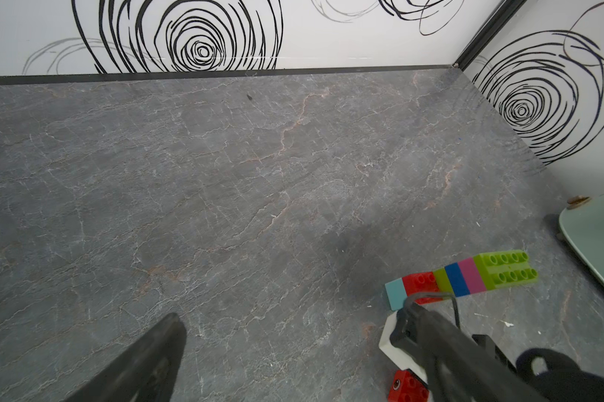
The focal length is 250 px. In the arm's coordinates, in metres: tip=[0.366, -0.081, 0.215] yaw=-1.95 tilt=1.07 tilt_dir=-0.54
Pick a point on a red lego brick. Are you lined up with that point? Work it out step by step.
Red lego brick: at (405, 386)
Spot straight below the gripper: (245, 343)
Offset right in the picture ≈ 0.175 m
Offset up in the picture ≈ -0.036 m
Picture right, in the arm's axes = (cos(yaw), sin(yaw)) = (cos(-1.95), sin(-1.95)) = (-0.370, -0.929)
Picture up, in the arm's axes = (-sin(yaw), cos(yaw)) = (0.929, -0.370)
Move = offset right × picture right + offset up × picture up = 0.175 × (-0.370, -0.929) + (-0.036) × (0.929, -0.370) = (-0.098, -0.149) m
Goal = tip + move = (0.366, -0.081) + (-0.098, -0.149) = (0.268, -0.230) m
Distance to move = √((-0.098)² + (-0.149)²) = 0.178 m
Lined up (within 0.02 m)? 0.178 ≥ 0.02, so no
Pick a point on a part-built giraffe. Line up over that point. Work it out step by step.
Part-built giraffe: at (459, 280)
Spot straight below the gripper: (245, 343)
Offset right in the picture ≈ 0.213 m
Offset up in the picture ≈ 0.054 m
Picture right, in the arm's axes = (cos(yaw), sin(yaw)) = (cos(-1.95), sin(-1.95)) = (-0.370, -0.929)
Picture up, in the arm's axes = (-sin(yaw), cos(yaw)) = (0.929, -0.370)
Move = offset right × picture right + offset up × picture up = 0.213 × (-0.370, -0.929) + 0.054 × (0.929, -0.370) = (-0.029, -0.218) m
Goal = tip + move = (0.366, -0.081) + (-0.029, -0.218) = (0.337, -0.299) m
Distance to move = √((-0.029)² + (-0.218)²) = 0.220 m
Already lined up (within 0.02 m)? 0.220 ≥ 0.02, so no
